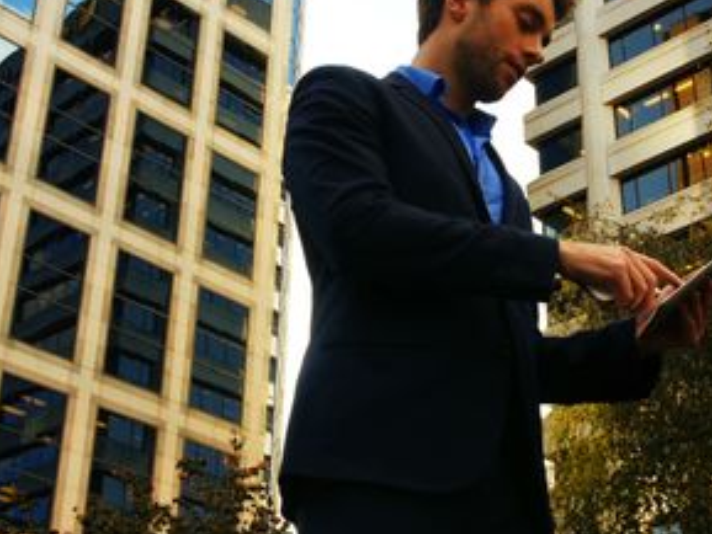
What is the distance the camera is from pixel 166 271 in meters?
48.1

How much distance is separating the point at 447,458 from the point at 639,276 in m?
0.58

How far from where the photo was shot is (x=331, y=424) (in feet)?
8.17

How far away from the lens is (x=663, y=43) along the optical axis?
48451 millimetres

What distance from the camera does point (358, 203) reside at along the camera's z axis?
102 inches

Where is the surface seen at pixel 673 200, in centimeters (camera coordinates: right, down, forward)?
(1181, -247, 4501)

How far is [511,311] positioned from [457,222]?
37 cm

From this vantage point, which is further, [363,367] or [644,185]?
[644,185]

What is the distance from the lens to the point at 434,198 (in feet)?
9.37

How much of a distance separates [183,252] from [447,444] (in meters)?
47.1

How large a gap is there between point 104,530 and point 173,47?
109 feet

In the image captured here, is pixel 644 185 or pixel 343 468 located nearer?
pixel 343 468

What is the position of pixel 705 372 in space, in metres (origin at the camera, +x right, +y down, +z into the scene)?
(5.21, 1.58, 18.10)

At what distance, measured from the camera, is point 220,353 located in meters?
49.1

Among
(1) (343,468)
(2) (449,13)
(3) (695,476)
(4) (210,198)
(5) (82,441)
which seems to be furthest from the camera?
(4) (210,198)

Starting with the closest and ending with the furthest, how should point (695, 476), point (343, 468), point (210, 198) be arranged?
1. point (343, 468)
2. point (695, 476)
3. point (210, 198)

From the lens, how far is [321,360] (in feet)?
8.62

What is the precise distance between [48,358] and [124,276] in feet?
16.3

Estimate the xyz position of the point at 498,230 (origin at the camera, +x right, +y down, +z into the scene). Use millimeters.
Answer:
(299, -77, 2548)

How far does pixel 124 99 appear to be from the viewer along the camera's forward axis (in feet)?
162

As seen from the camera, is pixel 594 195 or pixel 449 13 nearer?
pixel 449 13

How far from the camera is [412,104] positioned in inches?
118

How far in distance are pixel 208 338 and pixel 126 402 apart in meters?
5.27
